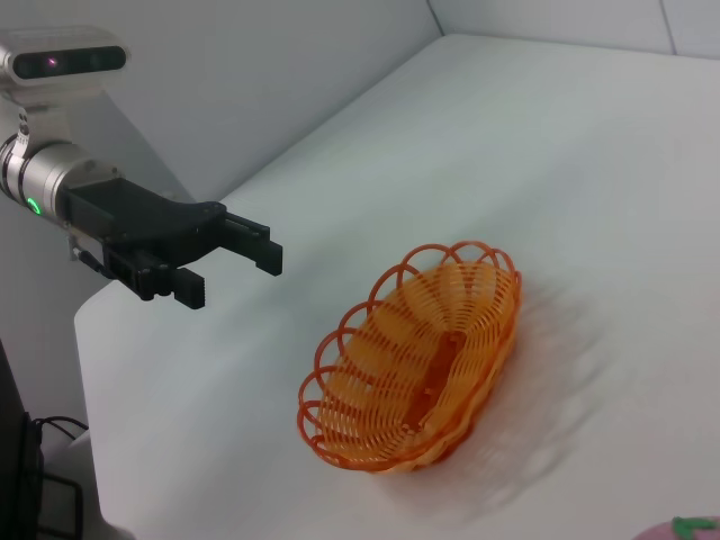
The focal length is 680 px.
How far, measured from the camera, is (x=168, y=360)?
751 millimetres

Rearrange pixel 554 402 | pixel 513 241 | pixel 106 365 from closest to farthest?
1. pixel 554 402
2. pixel 513 241
3. pixel 106 365

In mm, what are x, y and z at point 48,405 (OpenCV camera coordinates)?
(-765, 322, 1651)

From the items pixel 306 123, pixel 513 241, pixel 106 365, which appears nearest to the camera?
pixel 513 241

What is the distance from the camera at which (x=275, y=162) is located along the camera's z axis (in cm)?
103.2

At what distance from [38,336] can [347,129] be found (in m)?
0.999

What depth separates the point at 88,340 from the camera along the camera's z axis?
88.8cm

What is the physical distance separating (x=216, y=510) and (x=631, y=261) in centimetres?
37.5

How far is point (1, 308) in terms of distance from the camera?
149.8 centimetres

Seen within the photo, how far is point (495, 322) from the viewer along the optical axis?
0.497 m

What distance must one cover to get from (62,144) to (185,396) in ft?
0.944

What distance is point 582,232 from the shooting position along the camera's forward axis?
1.837 feet

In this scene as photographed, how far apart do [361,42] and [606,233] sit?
60.6 centimetres

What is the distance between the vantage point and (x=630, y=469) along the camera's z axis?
1.309 ft

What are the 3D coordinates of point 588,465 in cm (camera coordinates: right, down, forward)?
(13.3, 11.7, 41.3)

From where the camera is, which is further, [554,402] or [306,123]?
[306,123]

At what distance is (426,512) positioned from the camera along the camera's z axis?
447 millimetres

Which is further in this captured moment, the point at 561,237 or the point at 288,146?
the point at 288,146

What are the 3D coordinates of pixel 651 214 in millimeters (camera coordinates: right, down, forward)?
(220, -44, 533)

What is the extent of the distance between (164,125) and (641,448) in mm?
762

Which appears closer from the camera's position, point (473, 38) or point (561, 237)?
point (561, 237)

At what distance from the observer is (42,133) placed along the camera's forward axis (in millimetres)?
488

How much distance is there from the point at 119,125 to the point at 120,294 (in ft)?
0.772
